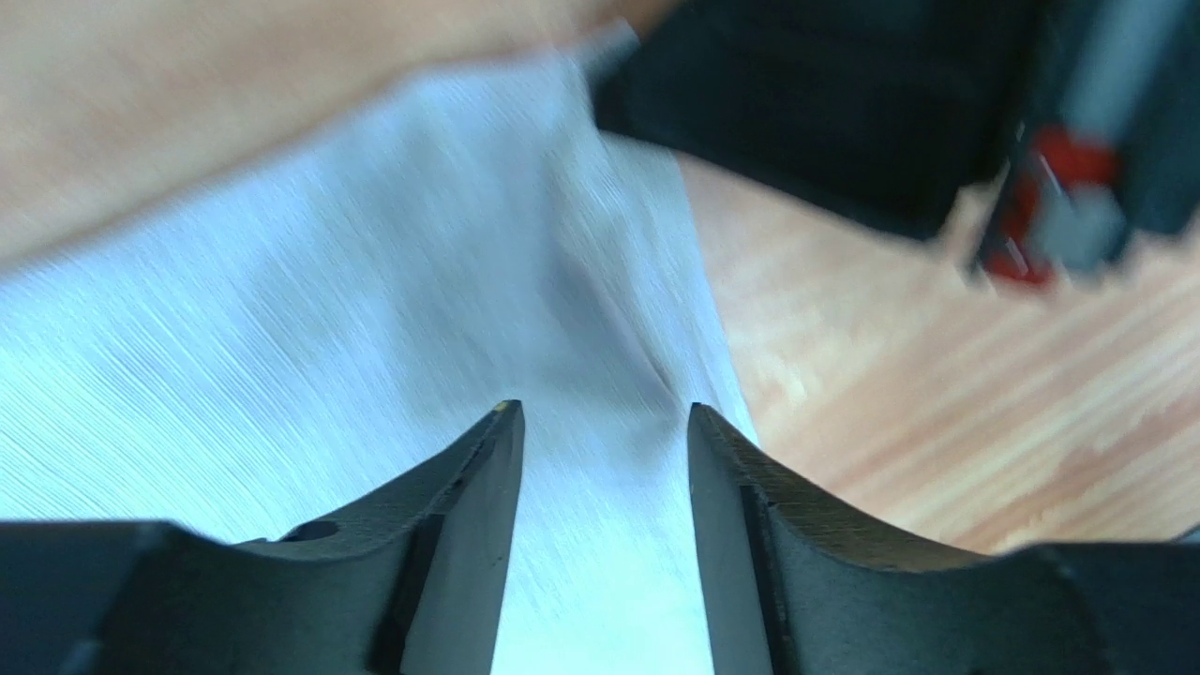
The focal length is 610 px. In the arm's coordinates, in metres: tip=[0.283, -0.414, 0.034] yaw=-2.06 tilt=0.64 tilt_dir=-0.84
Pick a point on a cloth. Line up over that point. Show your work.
Cloth: pixel (439, 265)
Going straight down, the gripper lands at: (587, 391)
Error right in the image ≈ -0.038 m
Error up in the image ≈ 0.037 m
Image right, in the arm's axes = (cos(yaw), sin(yaw)) = (cos(-2.06), sin(-2.06)) = (-0.470, -0.883)
Image up, in the arm's axes = (-sin(yaw), cos(yaw)) = (0.883, -0.470)
Move = error right · image right + error up · image up = -0.038 · (-0.470, -0.883) + 0.037 · (0.883, -0.470) = (0.051, 0.016) m
Goal = tip + move = (0.283, -0.414) + (0.051, 0.016) = (0.334, -0.398) m
Distance to move = √(0.051² + 0.016²) = 0.053 m
Already lined up (within 0.02 m)? 0.053 ≥ 0.02, so no
